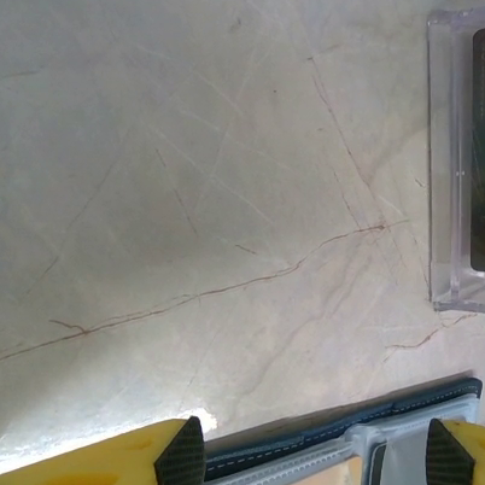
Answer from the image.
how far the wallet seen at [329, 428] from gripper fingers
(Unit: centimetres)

roughly 6.5 centimetres

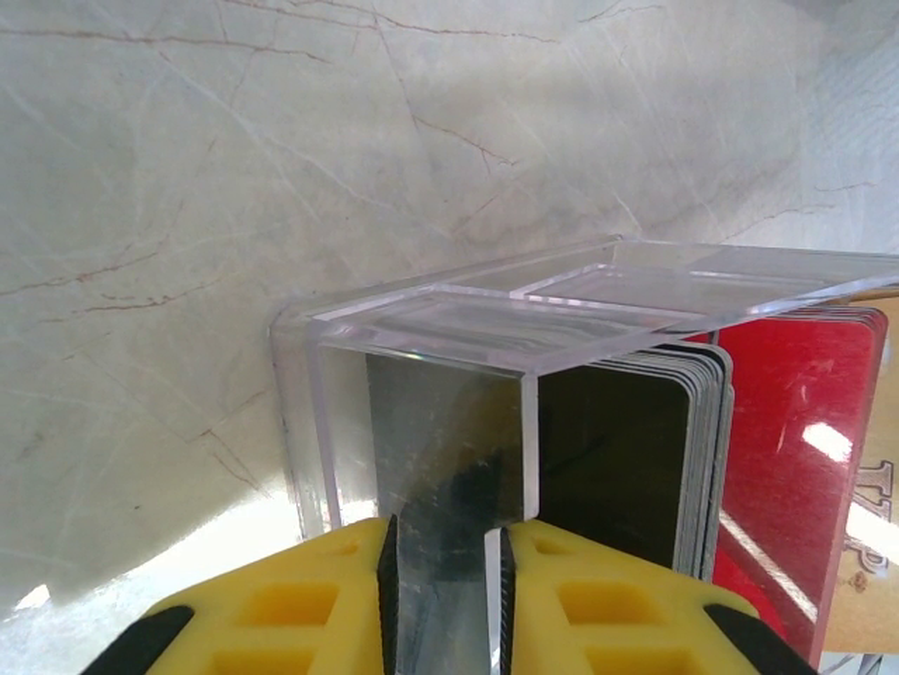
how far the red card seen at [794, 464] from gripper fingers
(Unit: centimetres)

roughly 6.4 centimetres

